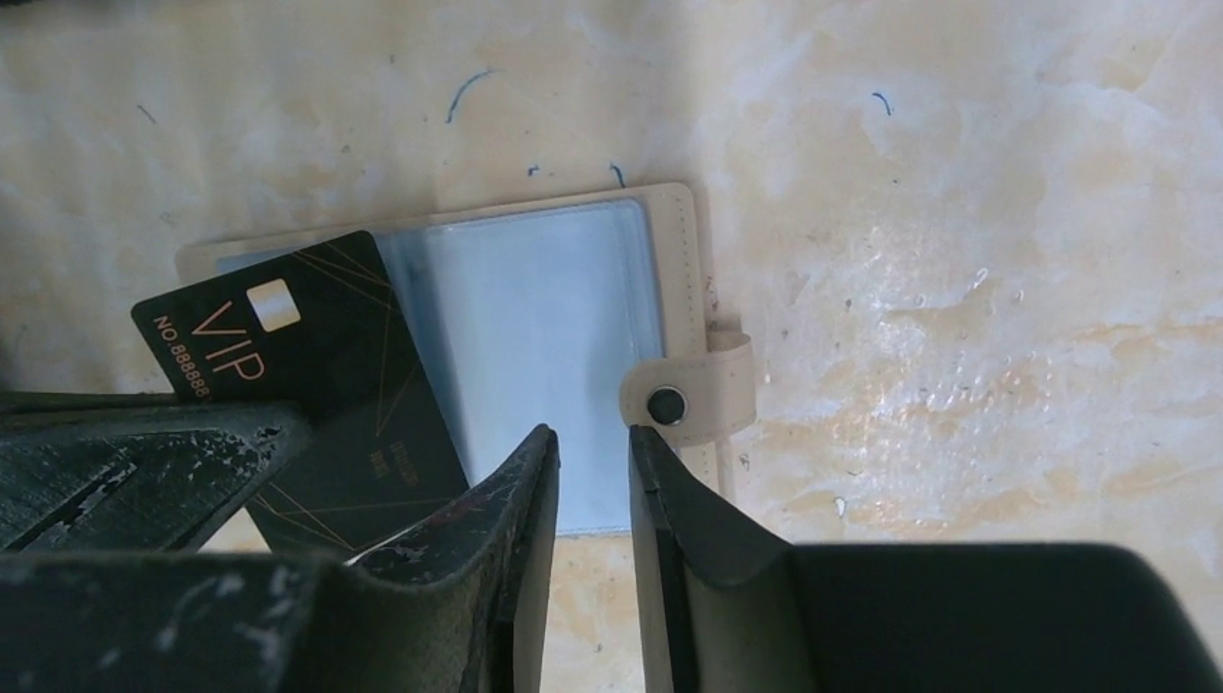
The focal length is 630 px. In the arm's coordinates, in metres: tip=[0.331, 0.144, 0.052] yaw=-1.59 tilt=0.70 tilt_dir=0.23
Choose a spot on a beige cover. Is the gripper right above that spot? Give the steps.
Beige cover: pixel (703, 368)
Going straight down, the gripper lands at: (621, 398)
Offset right in the picture ≈ 0.024 m
Offset up in the picture ≈ 0.016 m
Picture right, in the arm's axes = (cos(yaw), sin(yaw)) = (cos(-1.59), sin(-1.59)) = (-0.019, -1.000)
Picture up, in the arm's axes = (-sin(yaw), cos(yaw)) = (1.000, -0.019)
Move = offset right × picture right + offset up × picture up = 0.024 × (-0.019, -1.000) + 0.016 × (1.000, -0.019) = (0.016, -0.024) m
New position = tip + move = (0.331, 0.144) + (0.016, -0.024) = (0.347, 0.120) m
Distance to move = √(0.016² + (-0.024)²) = 0.029 m
Lined up (within 0.02 m)? 0.029 ≥ 0.02, so no
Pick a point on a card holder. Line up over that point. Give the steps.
Card holder: pixel (639, 368)
Going straight down, the gripper lands at: (621, 398)
Offset right in the picture ≈ 0.009 m
Offset up in the picture ≈ 0.016 m
Picture right, in the arm's axes = (cos(yaw), sin(yaw)) = (cos(-1.59), sin(-1.59)) = (-0.019, -1.000)
Picture up, in the arm's axes = (-sin(yaw), cos(yaw)) = (1.000, -0.019)
Move = offset right × picture right + offset up × picture up = 0.009 × (-0.019, -1.000) + 0.016 × (1.000, -0.019) = (0.016, -0.009) m
New position = tip + move = (0.331, 0.144) + (0.016, -0.009) = (0.347, 0.135) m
Distance to move = √(0.016² + (-0.009)²) = 0.018 m
Already lined up (within 0.02 m)? 0.018 < 0.02, so yes
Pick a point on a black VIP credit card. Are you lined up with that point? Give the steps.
Black VIP credit card: pixel (286, 331)
Going straight down, the gripper lands at: (621, 398)
Offset right in the picture ≈ -0.076 m
Offset up in the picture ≈ 0.024 m
Picture right, in the arm's axes = (cos(yaw), sin(yaw)) = (cos(-1.59), sin(-1.59)) = (-0.019, -1.000)
Picture up, in the arm's axes = (-sin(yaw), cos(yaw)) = (1.000, -0.019)
Move = offset right × picture right + offset up × picture up = -0.076 × (-0.019, -1.000) + 0.024 × (1.000, -0.019) = (0.025, 0.076) m
New position = tip + move = (0.331, 0.144) + (0.025, 0.076) = (0.356, 0.220) m
Distance to move = √(0.025² + 0.076²) = 0.080 m
Lined up (within 0.02 m)? 0.080 ≥ 0.02, so no
